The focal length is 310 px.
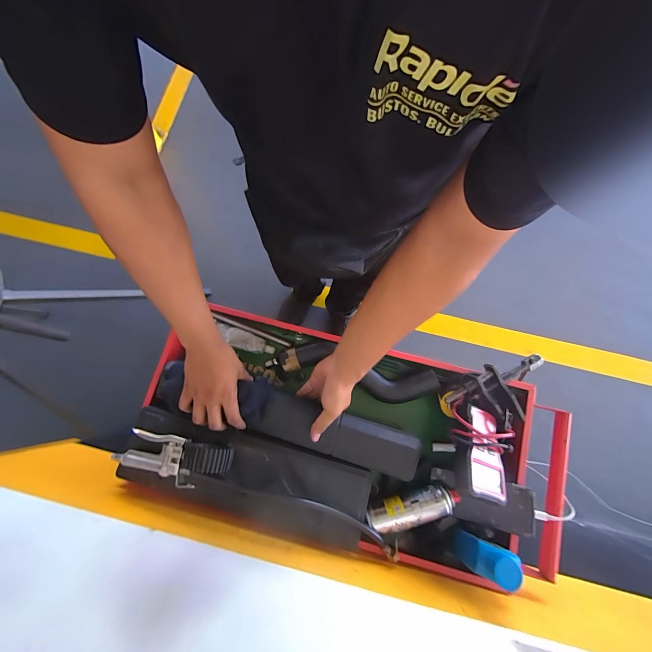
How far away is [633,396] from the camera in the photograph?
4.469 feet

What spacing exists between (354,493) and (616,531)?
1.182 meters

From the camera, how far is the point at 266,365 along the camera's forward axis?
61.8cm

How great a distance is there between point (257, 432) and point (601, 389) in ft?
5.534

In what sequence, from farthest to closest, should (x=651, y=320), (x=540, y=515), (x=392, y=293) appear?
(x=651, y=320)
(x=540, y=515)
(x=392, y=293)

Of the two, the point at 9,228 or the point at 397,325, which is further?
the point at 9,228

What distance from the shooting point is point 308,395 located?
0.566 m

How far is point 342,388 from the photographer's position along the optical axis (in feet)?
1.563

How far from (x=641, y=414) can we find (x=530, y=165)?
172.9cm

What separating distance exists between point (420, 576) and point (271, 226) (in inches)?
23.61

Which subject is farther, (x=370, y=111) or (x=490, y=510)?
(x=490, y=510)

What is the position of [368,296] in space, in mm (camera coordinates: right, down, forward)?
(58, -41, 417)

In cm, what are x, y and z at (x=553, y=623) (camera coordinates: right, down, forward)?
(77.6, 101.6, 104.1)

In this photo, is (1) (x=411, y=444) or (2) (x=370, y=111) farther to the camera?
(1) (x=411, y=444)

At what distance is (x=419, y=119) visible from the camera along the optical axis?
0.687 ft

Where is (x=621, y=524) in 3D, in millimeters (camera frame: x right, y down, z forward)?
(1024, 687, 1057)

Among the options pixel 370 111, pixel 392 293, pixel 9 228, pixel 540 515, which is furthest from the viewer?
pixel 9 228

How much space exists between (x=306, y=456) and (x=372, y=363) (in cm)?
20.9

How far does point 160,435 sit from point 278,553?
264mm

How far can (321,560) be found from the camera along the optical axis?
466 mm

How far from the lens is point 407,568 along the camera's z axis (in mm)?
480

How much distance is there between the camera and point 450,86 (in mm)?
176

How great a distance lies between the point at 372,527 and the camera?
1.640ft
